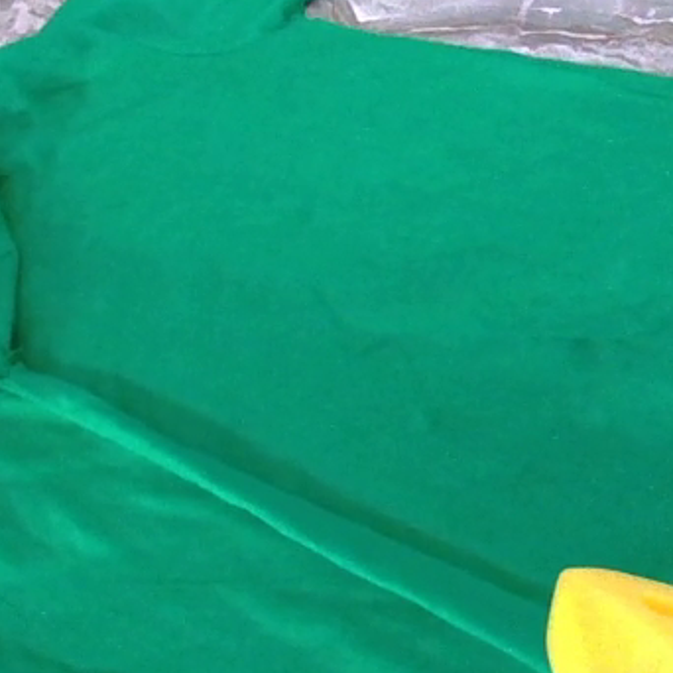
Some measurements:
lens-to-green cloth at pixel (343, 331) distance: 29.5 centimeters
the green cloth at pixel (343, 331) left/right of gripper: Right
